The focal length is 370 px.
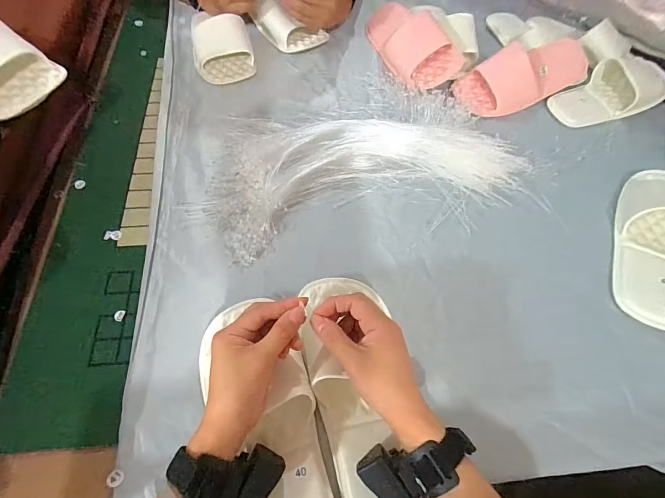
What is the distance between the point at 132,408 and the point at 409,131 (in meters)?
0.519

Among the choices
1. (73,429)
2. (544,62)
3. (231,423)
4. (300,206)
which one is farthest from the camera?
(544,62)

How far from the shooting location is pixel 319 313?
340 mm

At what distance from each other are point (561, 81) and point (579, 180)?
0.699 feet

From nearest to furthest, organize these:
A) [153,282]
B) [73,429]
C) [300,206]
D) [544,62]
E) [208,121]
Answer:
[73,429] < [153,282] < [300,206] < [208,121] < [544,62]

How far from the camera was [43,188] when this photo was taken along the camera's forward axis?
0.472 m

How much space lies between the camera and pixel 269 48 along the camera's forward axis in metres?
0.686

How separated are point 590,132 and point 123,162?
750 millimetres

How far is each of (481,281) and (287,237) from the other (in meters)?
0.258

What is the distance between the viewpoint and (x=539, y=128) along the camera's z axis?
0.631m

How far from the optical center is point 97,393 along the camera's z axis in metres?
0.385

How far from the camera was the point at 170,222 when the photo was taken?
48.8 centimetres

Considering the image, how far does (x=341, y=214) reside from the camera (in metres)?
0.510

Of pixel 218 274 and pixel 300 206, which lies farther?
pixel 300 206

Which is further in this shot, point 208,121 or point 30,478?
point 208,121

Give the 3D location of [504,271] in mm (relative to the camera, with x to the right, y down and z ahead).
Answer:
(223, 30, 481)

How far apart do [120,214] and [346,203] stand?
0.309 meters

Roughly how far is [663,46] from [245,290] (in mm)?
884

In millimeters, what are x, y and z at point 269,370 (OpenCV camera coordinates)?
(-54, 103, 307)

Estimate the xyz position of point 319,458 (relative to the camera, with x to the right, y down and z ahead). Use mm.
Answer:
(-13, 202, 349)

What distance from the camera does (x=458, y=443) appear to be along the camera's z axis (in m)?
0.293

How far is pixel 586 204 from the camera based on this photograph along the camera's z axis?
0.545 metres

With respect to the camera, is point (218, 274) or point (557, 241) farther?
point (557, 241)
